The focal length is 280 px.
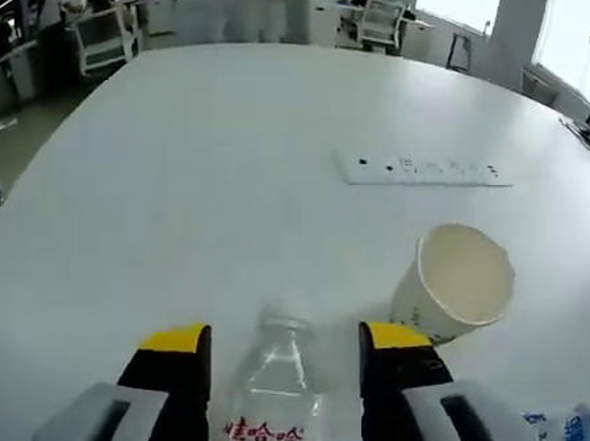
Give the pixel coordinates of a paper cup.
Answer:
(455, 282)

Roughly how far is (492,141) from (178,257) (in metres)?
0.55

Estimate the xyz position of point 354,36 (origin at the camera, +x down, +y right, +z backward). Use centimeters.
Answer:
(-203.8, 68.1, -255.5)

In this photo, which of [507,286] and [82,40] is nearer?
[507,286]

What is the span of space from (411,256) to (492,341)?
0.11 m

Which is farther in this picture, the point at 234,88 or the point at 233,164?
the point at 234,88

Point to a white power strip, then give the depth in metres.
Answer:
[425,168], 0.326 metres

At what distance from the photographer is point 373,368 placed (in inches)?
2.89

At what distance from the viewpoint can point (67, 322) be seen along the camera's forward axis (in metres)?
0.15

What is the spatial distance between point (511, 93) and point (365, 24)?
226.9cm

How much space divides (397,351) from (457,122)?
51.6 cm

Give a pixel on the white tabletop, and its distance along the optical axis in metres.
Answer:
[197, 180], 0.272 metres

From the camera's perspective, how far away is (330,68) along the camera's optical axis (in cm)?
54.6

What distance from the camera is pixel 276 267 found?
0.21m

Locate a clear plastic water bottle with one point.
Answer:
(271,415)

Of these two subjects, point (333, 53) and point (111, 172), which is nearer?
point (111, 172)

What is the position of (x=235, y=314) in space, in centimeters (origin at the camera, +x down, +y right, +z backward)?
(6.7, -4.1, -18.7)

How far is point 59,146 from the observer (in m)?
0.30

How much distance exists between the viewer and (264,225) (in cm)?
24.3

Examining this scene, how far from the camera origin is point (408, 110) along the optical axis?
1.448 feet

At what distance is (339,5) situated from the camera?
2.27 m
